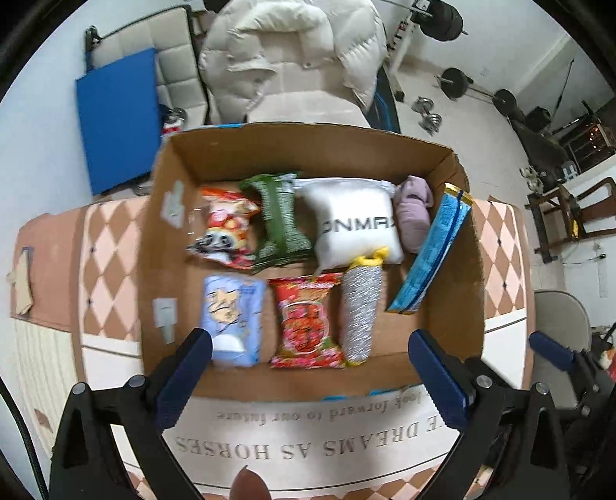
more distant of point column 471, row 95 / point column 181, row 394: point column 471, row 95
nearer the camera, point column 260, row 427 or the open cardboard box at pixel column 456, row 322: the open cardboard box at pixel column 456, row 322
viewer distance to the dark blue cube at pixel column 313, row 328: dark blue cube not visible
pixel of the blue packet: column 432, row 251
